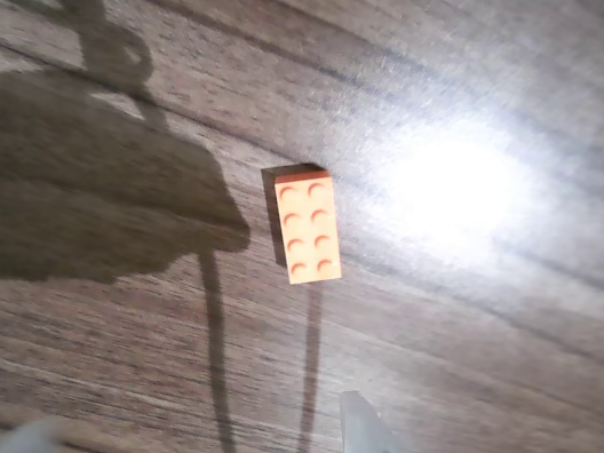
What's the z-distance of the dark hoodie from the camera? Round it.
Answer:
no dark hoodie visible
